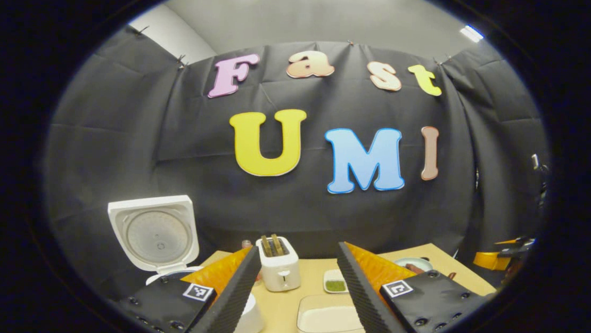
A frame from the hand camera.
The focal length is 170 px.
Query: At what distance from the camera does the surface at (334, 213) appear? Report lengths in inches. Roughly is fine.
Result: 29in.
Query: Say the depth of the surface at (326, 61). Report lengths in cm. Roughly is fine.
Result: Maybe 76cm.
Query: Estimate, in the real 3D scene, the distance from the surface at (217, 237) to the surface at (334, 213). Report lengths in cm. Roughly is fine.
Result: About 62cm apart.
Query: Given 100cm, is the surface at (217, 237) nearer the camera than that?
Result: yep
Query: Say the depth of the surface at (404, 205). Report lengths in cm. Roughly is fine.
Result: I'd say 71cm.
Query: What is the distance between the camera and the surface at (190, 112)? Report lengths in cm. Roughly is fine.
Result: Estimated at 77cm.
